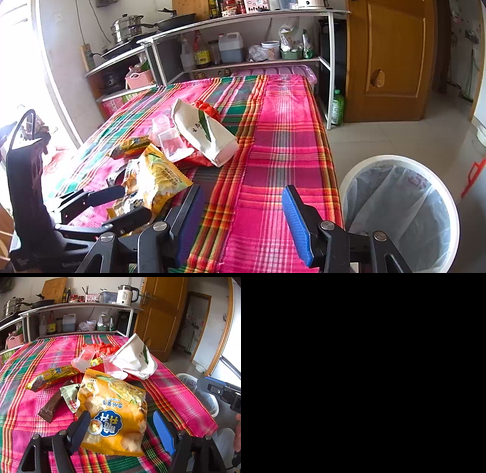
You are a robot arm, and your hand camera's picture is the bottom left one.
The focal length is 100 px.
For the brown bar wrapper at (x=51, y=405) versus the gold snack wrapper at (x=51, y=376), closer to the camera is the brown bar wrapper.
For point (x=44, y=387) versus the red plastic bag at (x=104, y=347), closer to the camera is point (x=44, y=387).
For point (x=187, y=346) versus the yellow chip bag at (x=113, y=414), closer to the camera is the yellow chip bag at (x=113, y=414).
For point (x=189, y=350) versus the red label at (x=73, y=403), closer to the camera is the red label at (x=73, y=403).
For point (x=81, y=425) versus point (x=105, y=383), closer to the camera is point (x=81, y=425).
